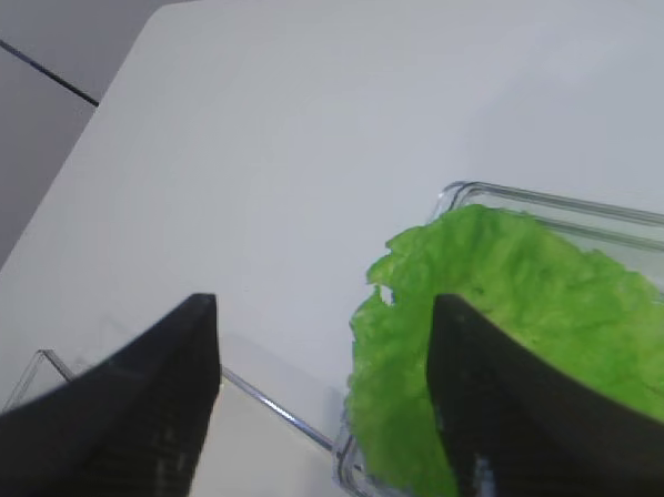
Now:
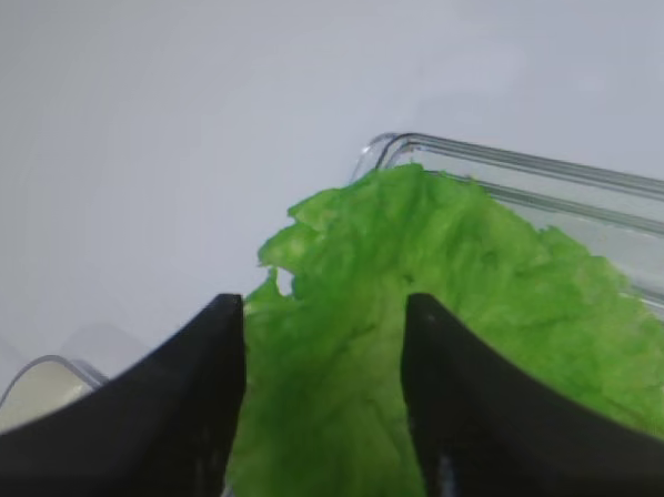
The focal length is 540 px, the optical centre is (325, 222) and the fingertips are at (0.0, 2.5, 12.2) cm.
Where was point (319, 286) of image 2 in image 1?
[405, 295]
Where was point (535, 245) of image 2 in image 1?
[582, 264]
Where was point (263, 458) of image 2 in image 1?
[374, 416]
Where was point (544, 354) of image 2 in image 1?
[593, 349]
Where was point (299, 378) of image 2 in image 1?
[397, 362]
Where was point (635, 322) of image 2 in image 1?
out of view
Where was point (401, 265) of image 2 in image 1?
[472, 280]
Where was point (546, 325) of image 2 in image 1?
[594, 327]
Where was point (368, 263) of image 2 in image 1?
[442, 278]
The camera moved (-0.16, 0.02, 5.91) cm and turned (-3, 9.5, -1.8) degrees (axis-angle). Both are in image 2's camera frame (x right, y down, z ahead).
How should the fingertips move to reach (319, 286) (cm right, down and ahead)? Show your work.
Match in image 1: (405, 295)
Lens distortion: small
With the camera's turn undone = (405, 295) rotated by (3, -9.5, 1.8) degrees = (313, 267)
Shift in y = 267 − 286 = -19 px
Pixels from centre = 267 − 222 = 45 px
Depth = (focal length × move down − pixels from centre × move ahead) ÷ shift = (540 × 0.02 − 45 × 5.91) ÷ (-19) = (10.8 − 265.95) ÷ (-19) = -255.15 ÷ (-19) = 13.4 cm
Right of the camera = (x − centre x) × depth ÷ focal length = (319 − 325) × 13.4 ÷ 540 = -0.1 cm
Down from the camera = (y − centre y) × depth ÷ focal length = (286 − 222) × 13.4 ÷ 540 = 1.6 cm
Offset = (right, down, depth) − fingertips = (-0.1, 1.6, 13.4) − (0.0, 2.5, 12.2) = (-0.1, -0.9, 1.2) cm
Between the fingers? maybe
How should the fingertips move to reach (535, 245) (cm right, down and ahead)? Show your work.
Match in image 1: (582, 264)
Lens distortion: small
With the camera's turn undone = (582, 264) rotated by (3, -9.5, 1.8) degrees = (478, 240)
Shift in x = 478 − 535 = -57 px
Pixels from centre = 478 − 325 = 153 px
Depth = (focal length × move right − pixels from centre × move ahead) ÷ shift = (540 × (-0.16) − 153 × 5.91) ÷ (-57) = (-86.4 − 904.23) ÷ (-57) = -990.63 ÷ (-57) = 17.4 cm
Right of the camera = (x − centre x) × depth ÷ focal length = (535 − 325) × 17.4 ÷ 540 = 6.8 cm
Down from the camera = (y − centre y) × depth ÷ focal length = (245 − 222) × 17.4 ÷ 540 = 0.7 cm
Offset = (right, down, depth) − fingertips = (6.8, 0.7, 17.4) − (0.0, 2.5, 12.2) = (6.8, -1.8, 5.2) cm
Between the fingers? no
